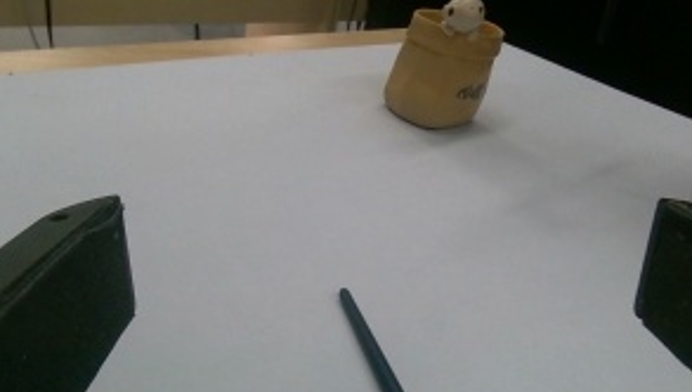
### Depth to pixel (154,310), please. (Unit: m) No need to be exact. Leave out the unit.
0.20

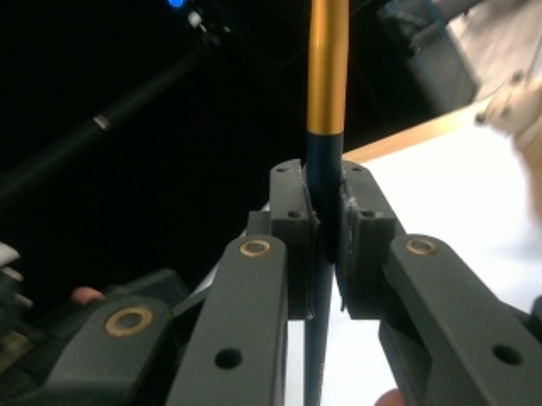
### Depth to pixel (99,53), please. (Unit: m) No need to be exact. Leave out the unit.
1.20

